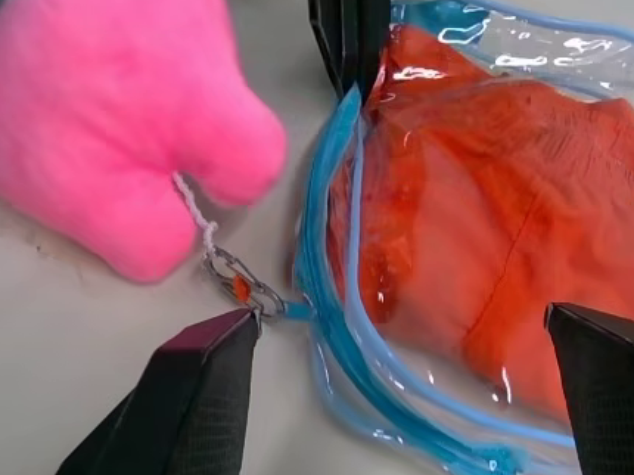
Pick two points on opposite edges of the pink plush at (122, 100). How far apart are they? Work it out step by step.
True size ~ 8.4 cm
Endpoints: (6, 198), (227, 14)
Size in the image = sqrt((227 - 6)**2 + (198 - 14)**2) = 288 px
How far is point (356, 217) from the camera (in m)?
0.198
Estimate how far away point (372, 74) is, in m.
0.247
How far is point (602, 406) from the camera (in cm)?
8.2
